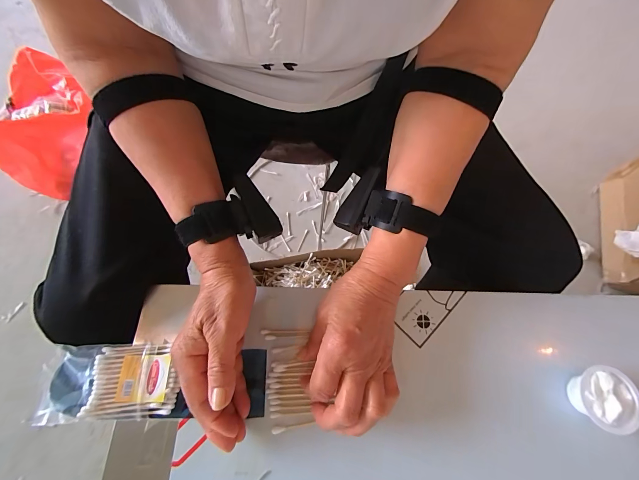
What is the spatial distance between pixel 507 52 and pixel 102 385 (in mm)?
436

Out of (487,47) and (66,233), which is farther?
(66,233)

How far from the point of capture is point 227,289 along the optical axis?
0.25 meters

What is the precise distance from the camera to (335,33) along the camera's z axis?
0.18 metres

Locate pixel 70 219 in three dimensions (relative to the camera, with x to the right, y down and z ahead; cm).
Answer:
(-24.0, -2.0, 29.1)

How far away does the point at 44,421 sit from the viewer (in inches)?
10.66

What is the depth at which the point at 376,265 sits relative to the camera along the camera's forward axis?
10.55 inches

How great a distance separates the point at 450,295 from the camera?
0.33m

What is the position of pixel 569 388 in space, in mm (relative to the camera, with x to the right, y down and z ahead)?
(242, 143, 293)

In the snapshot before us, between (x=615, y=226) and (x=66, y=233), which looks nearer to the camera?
(x=66, y=233)

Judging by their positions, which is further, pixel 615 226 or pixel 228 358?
pixel 615 226

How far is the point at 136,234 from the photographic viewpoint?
0.31 meters

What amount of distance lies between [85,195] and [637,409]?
541 mm

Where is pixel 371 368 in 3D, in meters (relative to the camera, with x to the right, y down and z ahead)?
(0.044, 0.107, 0.251)

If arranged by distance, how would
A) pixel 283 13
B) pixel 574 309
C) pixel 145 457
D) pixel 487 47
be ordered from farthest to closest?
pixel 574 309, pixel 145 457, pixel 487 47, pixel 283 13

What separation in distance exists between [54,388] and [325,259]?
0.57 metres

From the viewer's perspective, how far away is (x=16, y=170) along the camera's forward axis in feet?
2.47

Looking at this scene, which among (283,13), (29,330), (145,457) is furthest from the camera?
(29,330)

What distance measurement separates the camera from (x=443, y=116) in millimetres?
244

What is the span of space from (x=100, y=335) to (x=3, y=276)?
29.48 inches

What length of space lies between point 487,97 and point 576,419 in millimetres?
315

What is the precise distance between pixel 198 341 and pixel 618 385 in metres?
0.37

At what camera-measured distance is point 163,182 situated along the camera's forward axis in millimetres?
256
